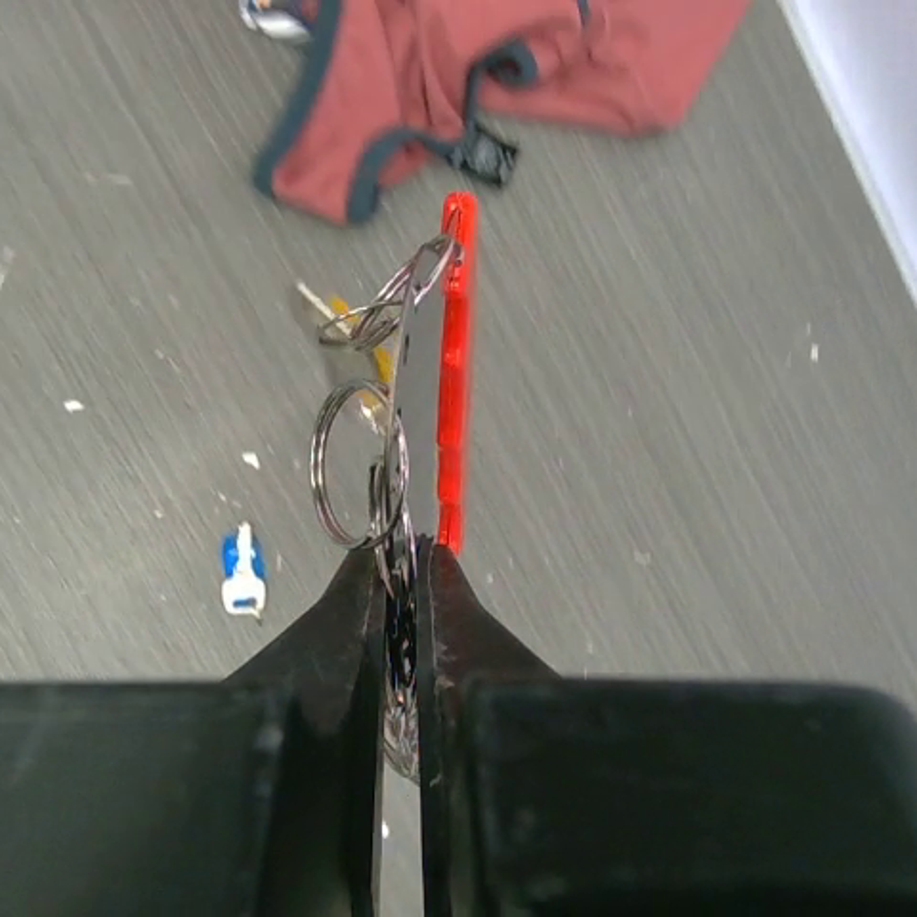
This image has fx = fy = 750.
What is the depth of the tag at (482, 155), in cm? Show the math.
True size ~ 3.9 cm
Edge pixels: (461, 142), (511, 173)
Size in pixels = sqrt((511 - 461)**2 + (173 - 142)**2) = 59 px
Depth = focal length * true size / size in pixels = 750 * 3.9 / 59 = 49.6 cm
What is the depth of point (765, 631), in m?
0.539
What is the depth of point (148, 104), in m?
0.447
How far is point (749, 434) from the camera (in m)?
0.541
